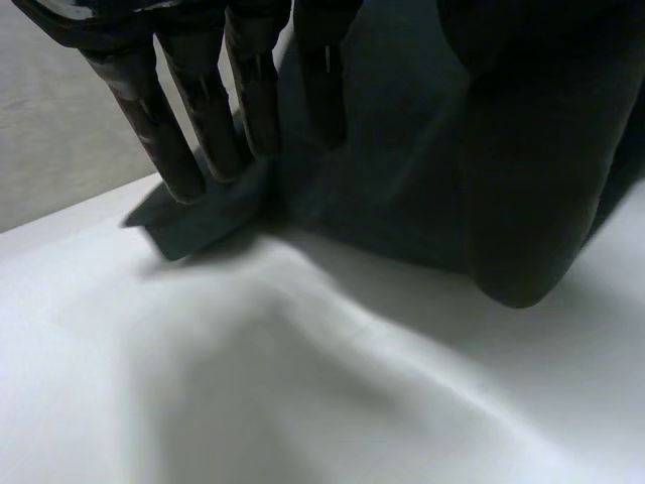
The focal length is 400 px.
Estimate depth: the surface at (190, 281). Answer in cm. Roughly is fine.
27 centimeters
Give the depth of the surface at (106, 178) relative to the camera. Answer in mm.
589 millimeters
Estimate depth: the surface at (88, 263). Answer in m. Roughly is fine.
0.34 meters
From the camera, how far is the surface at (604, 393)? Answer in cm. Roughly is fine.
17 centimeters
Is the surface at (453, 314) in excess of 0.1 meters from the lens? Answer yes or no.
yes
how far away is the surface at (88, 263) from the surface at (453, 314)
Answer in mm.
301 millimeters
